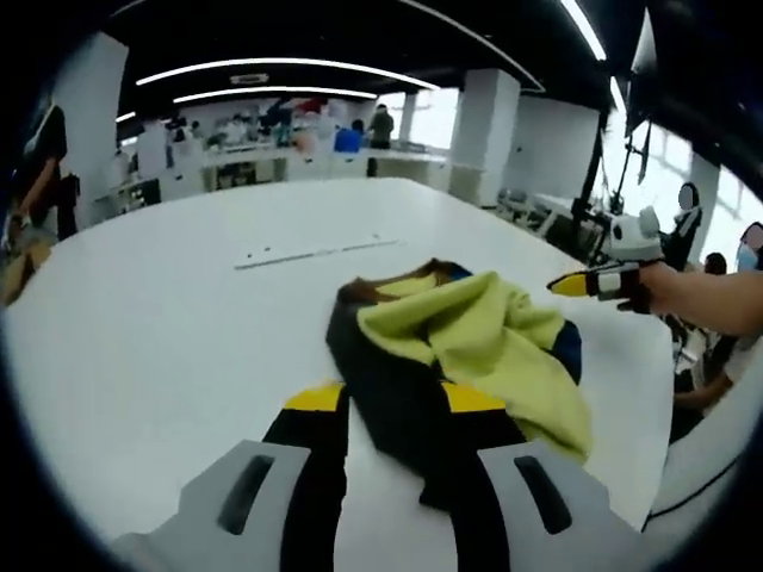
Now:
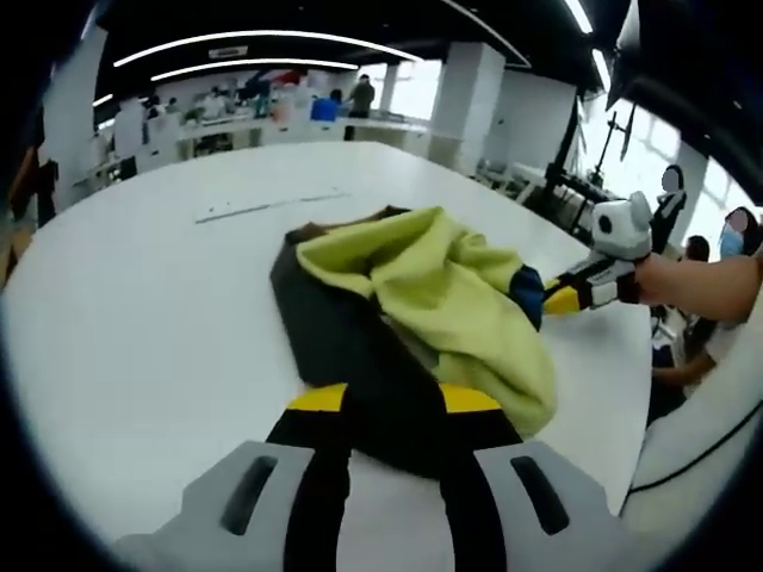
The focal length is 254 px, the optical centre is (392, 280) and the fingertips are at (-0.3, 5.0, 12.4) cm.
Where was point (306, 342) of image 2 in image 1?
[376, 413]
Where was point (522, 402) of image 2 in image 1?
[565, 452]
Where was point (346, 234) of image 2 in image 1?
[407, 301]
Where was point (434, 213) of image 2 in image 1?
[489, 279]
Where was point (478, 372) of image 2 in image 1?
[531, 431]
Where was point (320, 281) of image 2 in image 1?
[385, 352]
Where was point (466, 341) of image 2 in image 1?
[520, 404]
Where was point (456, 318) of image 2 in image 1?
[510, 383]
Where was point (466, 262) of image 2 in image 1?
[516, 325]
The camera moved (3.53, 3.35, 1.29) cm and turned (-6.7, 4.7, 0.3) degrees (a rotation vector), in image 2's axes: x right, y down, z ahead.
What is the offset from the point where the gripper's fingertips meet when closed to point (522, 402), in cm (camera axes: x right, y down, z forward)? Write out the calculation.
In image 1: (565, 452)
Lens distortion: too large to triangulate
Estimated depth ≈ 13.0 cm
Right of the camera ≈ 8.2 cm
Down from the camera ≈ 7.6 cm
From the fingertips = (right, down, depth) − fingertips = (8.2, 7.6, 13.0) − (-0.3, 5.0, 12.4) = (8.5, 2.6, 0.6) cm
Between the fingers? no
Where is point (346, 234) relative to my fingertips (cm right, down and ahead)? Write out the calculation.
In image 1: (407, 301)
Lens distortion: small
Corrected for the turn = (407, 301) rotated by (6.7, -4.7, -0.3) degrees = (386, 271)
Parallax in x = 386 − 346 = 40 px
Pixels from centre = 386 − 392 = -6 px
Depth = (focal length × move right − pixels from centre × move ahead) / parallax = (254 × 3.53 − (-6) × 1.29) / 40 = (896.62 − (-7.74)) / 40 = 904.36 / 40 = 22.6 cm
Right of the camera ≈ -4.2 cm
Down from the camera ≈ -4.2 cm
From the fingertips = (right, down, depth) − fingertips = (-4.2, -4.2, 22.6) − (-0.3, 5.0, 12.4) = (-3.9, -9.2, 10.2) cm
Between the fingers? no
